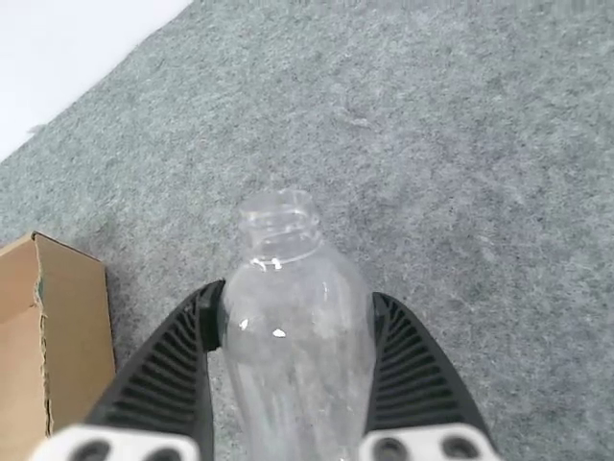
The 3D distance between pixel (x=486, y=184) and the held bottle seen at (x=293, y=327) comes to 14.2 centimetres.
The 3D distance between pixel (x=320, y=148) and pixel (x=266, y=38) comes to 12.1 centimetres.
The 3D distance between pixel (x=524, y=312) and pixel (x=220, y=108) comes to 24.2 centimetres.
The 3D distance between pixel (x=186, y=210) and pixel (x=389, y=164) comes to 13.7 centimetres.
